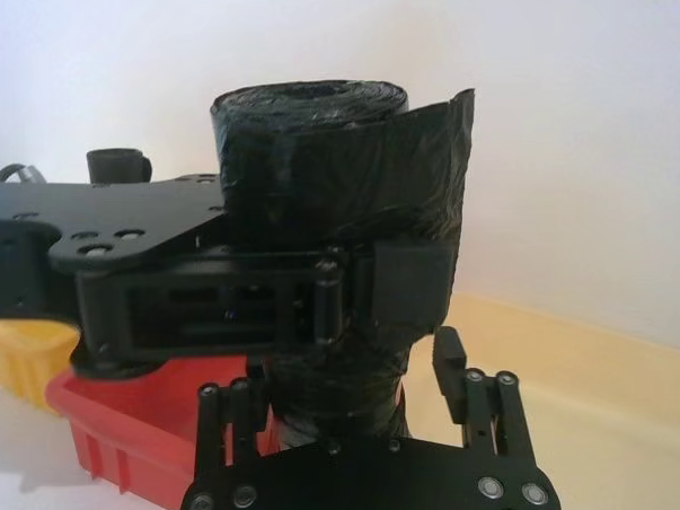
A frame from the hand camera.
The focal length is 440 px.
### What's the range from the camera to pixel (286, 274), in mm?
82

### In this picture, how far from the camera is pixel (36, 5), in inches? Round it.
22

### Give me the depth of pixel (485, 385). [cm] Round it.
15

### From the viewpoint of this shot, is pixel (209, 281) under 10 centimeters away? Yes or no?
Yes

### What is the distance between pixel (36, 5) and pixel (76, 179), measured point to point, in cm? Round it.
23

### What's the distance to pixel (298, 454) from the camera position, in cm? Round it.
11

